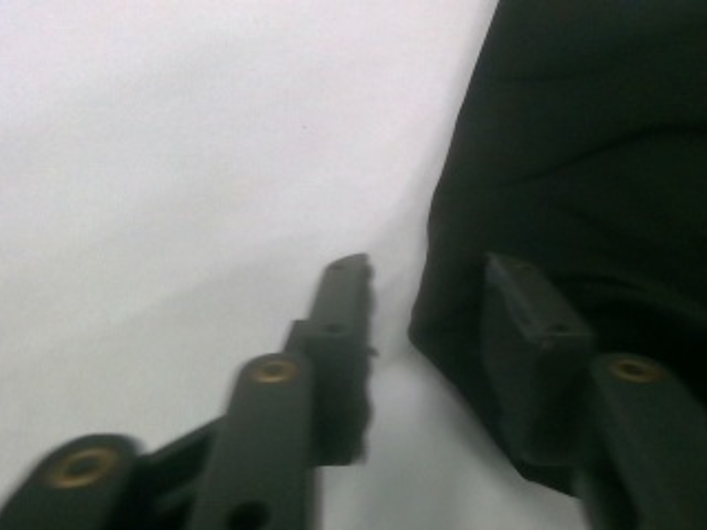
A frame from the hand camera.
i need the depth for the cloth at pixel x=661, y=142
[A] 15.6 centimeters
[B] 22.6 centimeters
[A] 15.6 centimeters
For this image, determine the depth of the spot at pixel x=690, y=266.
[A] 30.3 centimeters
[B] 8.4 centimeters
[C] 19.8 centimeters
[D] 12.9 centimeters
[D] 12.9 centimeters
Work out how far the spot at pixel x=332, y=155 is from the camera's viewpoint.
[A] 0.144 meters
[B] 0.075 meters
[A] 0.144 meters
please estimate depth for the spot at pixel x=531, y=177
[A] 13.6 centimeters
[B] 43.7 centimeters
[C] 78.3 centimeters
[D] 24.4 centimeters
[A] 13.6 centimeters
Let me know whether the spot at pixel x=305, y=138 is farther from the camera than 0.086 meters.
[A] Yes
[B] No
[A] Yes
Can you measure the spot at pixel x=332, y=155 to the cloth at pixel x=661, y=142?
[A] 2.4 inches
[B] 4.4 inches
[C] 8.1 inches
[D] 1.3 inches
[B] 4.4 inches
